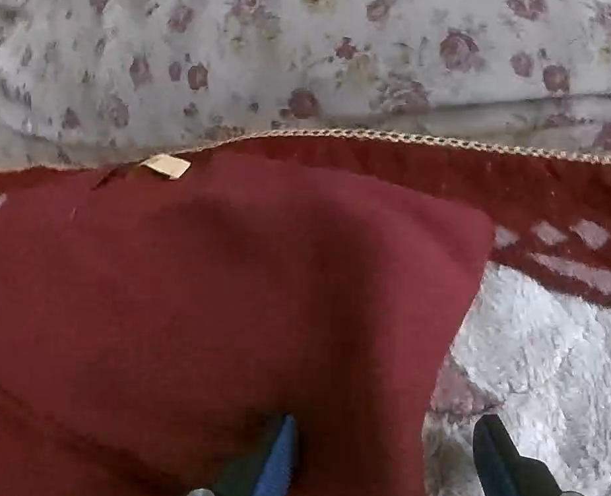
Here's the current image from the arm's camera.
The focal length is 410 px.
How long would a straight line from the surface at (374, 23) to the surface at (512, 301) be? -> 8.0 inches
Please determine whether the surface at (588, 145) is closer to the camera than the surface at (371, 194). -> No
Distance of the surface at (512, 301) from the lens? -> 5.9 inches
Which is closest to the camera between the surface at (368, 90) and the surface at (380, 362)? -> The surface at (380, 362)
Can you tell how far the surface at (440, 74) is from the camera? -> 9.5 inches
